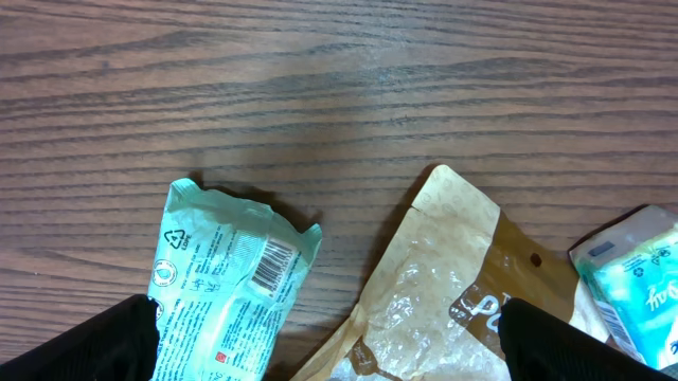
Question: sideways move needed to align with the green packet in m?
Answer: left 0.049 m

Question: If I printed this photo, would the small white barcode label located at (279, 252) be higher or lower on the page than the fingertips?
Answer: higher

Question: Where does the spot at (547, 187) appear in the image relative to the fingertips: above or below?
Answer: above

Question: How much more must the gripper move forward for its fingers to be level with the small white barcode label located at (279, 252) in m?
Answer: 0.068 m

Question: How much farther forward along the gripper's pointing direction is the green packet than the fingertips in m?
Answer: 0.066 m

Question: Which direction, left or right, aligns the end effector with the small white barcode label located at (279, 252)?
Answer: left

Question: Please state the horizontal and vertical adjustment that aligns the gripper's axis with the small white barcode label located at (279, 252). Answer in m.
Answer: left 0.028 m, then down 0.027 m

